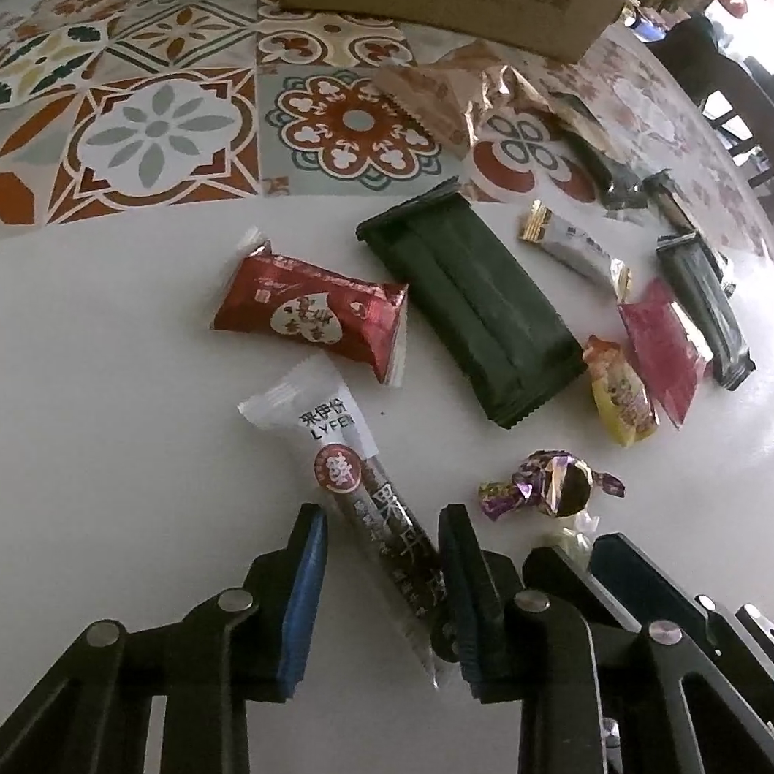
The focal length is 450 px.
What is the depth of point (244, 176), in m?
0.152
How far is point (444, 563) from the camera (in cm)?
10.5
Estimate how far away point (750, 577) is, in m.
0.170
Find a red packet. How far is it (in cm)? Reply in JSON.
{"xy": [300, 301], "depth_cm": 12.5}
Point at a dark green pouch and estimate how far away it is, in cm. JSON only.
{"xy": [482, 304], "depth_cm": 15.0}
